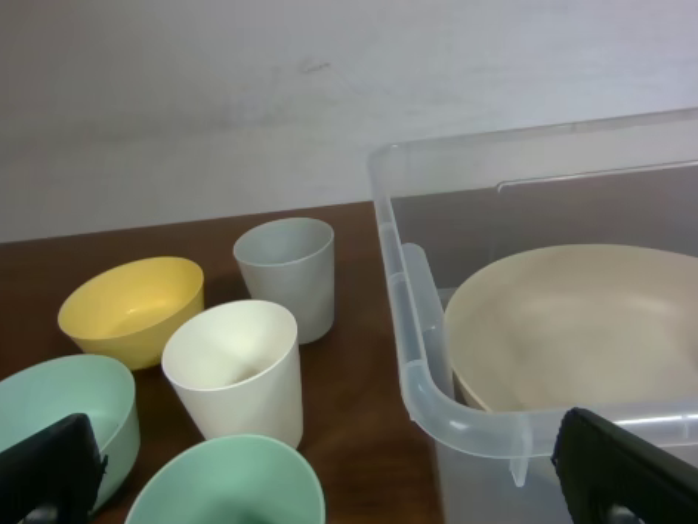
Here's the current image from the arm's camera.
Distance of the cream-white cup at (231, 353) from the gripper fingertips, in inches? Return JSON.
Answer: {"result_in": 8.8}
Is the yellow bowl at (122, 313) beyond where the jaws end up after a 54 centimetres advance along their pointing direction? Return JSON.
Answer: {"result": false}
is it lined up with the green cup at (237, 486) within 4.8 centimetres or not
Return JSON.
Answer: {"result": false}
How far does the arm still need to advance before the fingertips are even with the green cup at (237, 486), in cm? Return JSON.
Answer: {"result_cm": 7.8}
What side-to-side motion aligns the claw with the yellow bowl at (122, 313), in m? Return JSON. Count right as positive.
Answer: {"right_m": -0.196}
